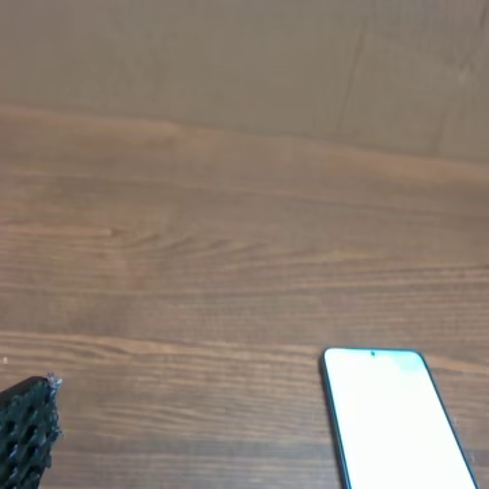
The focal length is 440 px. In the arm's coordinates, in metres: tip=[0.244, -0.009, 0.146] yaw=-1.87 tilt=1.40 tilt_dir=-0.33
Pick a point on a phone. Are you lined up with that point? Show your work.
Phone: at (400, 450)
Where the gripper would land, going straight down: below the image
Offset right in the image ≈ 0.106 m
Offset up in the image ≈ 0.083 m
Image right, in the arm's axes = (cos(yaw), sin(yaw)) = (cos(-1.87), sin(-1.87)) = (-0.295, -0.956)
Image up, in the arm's axes = (-sin(yaw), cos(yaw)) = (0.956, -0.295)
Move = offset right × image right + offset up × image up = 0.106 × (-0.295, -0.956) + 0.083 × (0.956, -0.295) = (0.048, -0.126) m
Goal = tip + move = (0.244, -0.009) + (0.048, -0.126) = (0.292, -0.135) m
Distance to move = √(0.048² + (-0.126)²) = 0.135 m
Lined up (within 0.02 m)? 0.135 ≥ 0.02, so no
